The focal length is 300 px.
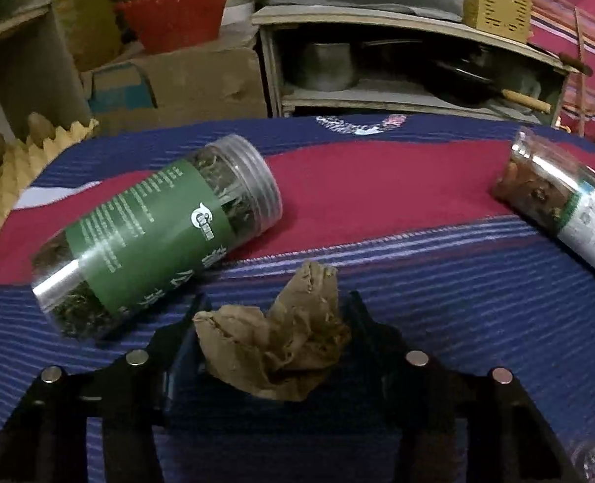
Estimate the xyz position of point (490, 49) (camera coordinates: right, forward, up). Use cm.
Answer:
(53.0, 57.1, 49.6)

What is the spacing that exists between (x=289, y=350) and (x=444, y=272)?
101 mm

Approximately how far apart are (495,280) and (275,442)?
5.58 inches

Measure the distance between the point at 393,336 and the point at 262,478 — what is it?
3.09 inches

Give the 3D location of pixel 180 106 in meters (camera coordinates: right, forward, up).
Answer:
(-0.198, 0.456, 0.231)

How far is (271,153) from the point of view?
0.22m

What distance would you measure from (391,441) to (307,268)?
0.08 metres

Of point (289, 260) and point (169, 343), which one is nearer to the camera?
point (169, 343)

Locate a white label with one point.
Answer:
(577, 212)

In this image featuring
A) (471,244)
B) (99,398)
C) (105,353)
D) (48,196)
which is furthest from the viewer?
(48,196)

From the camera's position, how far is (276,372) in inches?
4.02

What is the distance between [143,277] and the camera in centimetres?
11.9

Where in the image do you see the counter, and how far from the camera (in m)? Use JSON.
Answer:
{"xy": [448, 305], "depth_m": 0.141}

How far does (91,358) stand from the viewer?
0.413 ft

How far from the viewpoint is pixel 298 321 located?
0.11 meters

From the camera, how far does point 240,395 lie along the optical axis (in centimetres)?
11.9

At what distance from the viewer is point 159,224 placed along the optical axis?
0.12 metres

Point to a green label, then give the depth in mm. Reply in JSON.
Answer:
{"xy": [158, 239], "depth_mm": 121}

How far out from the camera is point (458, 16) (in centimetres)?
46.6

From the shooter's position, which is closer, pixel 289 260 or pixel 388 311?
pixel 388 311
